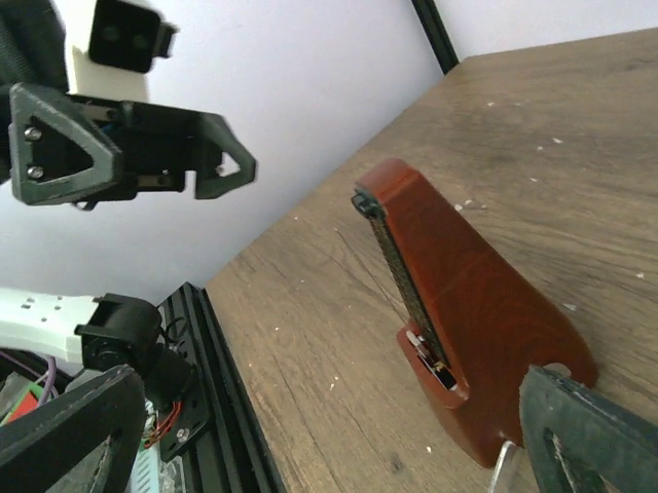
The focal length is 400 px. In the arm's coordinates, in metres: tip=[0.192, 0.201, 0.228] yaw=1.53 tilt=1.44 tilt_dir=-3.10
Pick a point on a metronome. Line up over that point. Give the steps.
Metronome: pixel (480, 326)
Spot straight below the gripper: below the picture
Offset right in the picture ≈ 0.029 m
Offset up in the picture ≈ 0.101 m
Picture right, in the arm's axes = (cos(yaw), sin(yaw)) = (cos(1.53), sin(1.53)) = (0.041, 0.999)
Picture up, in the arm's axes = (-sin(yaw), cos(yaw)) = (-0.999, 0.041)
Move = offset right · picture right + offset up · picture up = 0.029 · (0.041, 0.999) + 0.101 · (-0.999, 0.041) = (-0.100, 0.033) m
Goal = tip + move = (0.192, 0.201) + (-0.100, 0.033) = (0.092, 0.234) m
Length of the move = √((-0.100)² + 0.033²) = 0.105 m
Already lined up (within 0.02 m)? 0.105 ≥ 0.02, so no
